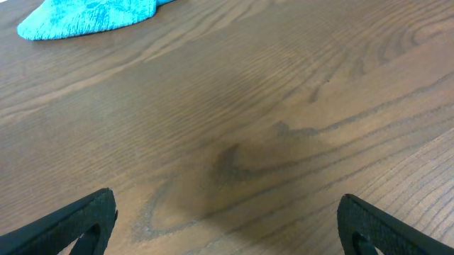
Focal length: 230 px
left/right distance from the fingertips to the cloth at [64, 18]
A rough figure will do. Don't use digits.
=> Ten inches left
What is the forward (approach-axis) distance from the jaw tips to the cloth at [64, 18]? A rough figure will do. Don't use digits.
=> Thirteen inches
Which way, up or down in its own camera frame, should the end effector shift to point directly at the cloth at [64, 18]?
=> Up
